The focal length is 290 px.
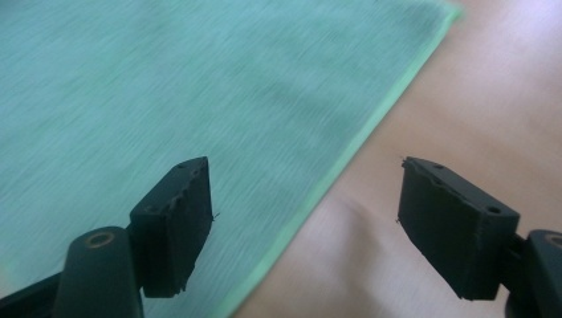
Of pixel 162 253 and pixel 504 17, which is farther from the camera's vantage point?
pixel 504 17

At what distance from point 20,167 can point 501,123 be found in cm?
23.6

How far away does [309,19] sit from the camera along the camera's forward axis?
17.6 cm

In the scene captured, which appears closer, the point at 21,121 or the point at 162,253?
the point at 162,253

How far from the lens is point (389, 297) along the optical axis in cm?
11.3

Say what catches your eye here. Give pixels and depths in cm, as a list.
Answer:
- cloth (166,85): 15.3 cm

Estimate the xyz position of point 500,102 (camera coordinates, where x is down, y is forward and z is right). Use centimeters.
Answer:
(-3.1, 15.3, 11.8)

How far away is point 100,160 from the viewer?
13.4 centimetres

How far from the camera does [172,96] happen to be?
0.150m

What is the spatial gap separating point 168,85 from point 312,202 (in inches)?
3.82

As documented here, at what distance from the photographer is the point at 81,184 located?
129mm

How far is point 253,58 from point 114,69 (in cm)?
7.6

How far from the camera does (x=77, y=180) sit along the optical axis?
0.129 meters

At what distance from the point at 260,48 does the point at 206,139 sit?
6.5cm

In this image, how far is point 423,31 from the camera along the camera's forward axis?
0.174 meters

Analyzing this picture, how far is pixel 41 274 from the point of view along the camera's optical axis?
11.3cm

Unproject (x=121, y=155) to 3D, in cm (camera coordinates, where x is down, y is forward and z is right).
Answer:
(-0.2, 13.5, -7.5)

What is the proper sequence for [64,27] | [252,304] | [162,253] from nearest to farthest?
[162,253]
[252,304]
[64,27]
